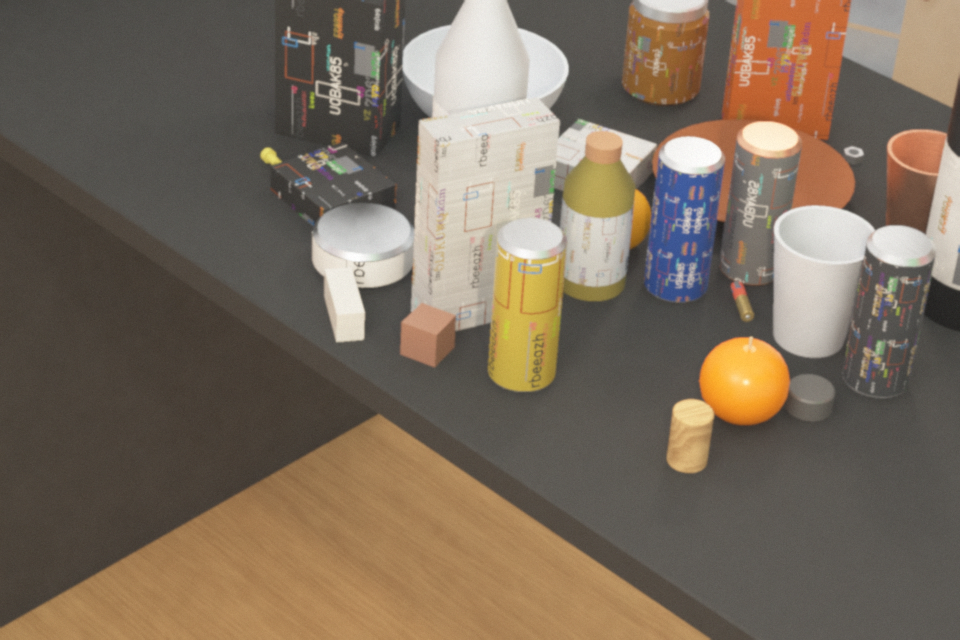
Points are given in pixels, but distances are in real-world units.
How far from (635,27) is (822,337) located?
0.430m

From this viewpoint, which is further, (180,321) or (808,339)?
(180,321)

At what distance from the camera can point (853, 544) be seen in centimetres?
160.9

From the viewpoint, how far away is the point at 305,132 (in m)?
2.015

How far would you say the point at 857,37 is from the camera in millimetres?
3478

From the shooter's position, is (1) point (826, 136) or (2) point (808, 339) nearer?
(2) point (808, 339)

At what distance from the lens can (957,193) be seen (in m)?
1.770

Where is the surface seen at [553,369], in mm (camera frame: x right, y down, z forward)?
(57, 39, 1734)

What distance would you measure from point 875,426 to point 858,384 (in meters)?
0.041

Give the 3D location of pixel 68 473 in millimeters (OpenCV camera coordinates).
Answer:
(-491, 183, 2649)

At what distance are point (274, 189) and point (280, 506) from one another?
1.020m

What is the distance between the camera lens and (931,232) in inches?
71.52

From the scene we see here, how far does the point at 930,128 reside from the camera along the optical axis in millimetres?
2098

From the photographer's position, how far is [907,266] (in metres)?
1.673

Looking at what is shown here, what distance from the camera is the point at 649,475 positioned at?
1661 millimetres

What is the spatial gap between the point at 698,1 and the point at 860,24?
3.973 feet

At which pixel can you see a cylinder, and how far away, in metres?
[690,436], 1.643 metres

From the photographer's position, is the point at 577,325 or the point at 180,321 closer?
the point at 577,325

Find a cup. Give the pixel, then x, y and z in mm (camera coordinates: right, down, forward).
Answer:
(816, 278), at (263, -32, 1736)
